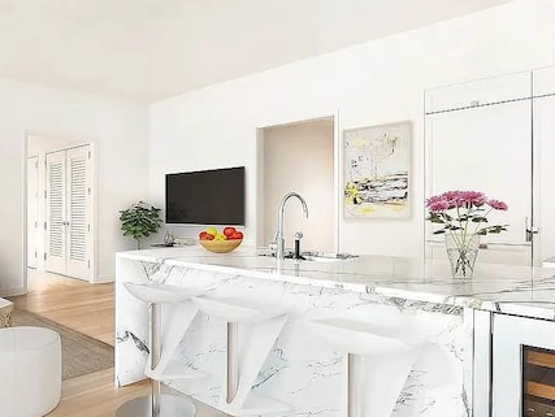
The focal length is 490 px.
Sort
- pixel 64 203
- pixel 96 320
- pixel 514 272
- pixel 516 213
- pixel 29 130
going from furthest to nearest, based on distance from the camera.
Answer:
1. pixel 64 203
2. pixel 29 130
3. pixel 96 320
4. pixel 516 213
5. pixel 514 272

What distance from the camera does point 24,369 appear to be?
2550mm

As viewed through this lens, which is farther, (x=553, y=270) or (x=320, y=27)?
(x=320, y=27)

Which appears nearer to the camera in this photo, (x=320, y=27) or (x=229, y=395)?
(x=229, y=395)

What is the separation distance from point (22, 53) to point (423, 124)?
4.18 m

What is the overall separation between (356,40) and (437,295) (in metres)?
3.91

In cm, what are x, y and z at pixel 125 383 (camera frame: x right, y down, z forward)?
(-100, 115, 312)

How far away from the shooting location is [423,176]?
4.51m

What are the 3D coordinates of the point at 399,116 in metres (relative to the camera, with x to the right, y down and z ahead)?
(1.14, -0.86, 4.70)

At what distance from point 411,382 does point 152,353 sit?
135cm

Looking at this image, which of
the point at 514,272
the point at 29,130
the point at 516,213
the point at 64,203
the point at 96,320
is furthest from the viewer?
the point at 64,203

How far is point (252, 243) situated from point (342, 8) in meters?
3.00

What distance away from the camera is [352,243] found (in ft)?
16.7

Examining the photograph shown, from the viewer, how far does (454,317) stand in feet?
5.87

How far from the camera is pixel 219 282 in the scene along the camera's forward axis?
105 inches

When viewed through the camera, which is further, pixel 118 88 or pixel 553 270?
pixel 118 88

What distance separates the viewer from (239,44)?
5.02m

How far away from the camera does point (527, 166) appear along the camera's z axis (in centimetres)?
391

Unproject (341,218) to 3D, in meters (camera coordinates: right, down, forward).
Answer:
(0.66, 0.11, 5.18)

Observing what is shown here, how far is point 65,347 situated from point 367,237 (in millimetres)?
2966

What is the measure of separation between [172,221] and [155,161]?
106cm

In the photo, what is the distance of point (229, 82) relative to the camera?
6.42 m

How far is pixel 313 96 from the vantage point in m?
5.46
